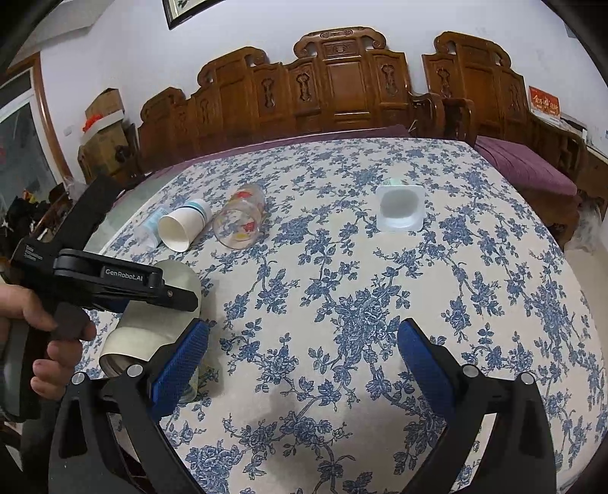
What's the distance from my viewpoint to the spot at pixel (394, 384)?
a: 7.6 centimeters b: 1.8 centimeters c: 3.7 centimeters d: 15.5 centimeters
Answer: d
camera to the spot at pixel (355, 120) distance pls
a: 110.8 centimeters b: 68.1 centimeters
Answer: a
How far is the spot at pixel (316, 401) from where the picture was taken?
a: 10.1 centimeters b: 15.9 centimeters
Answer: b
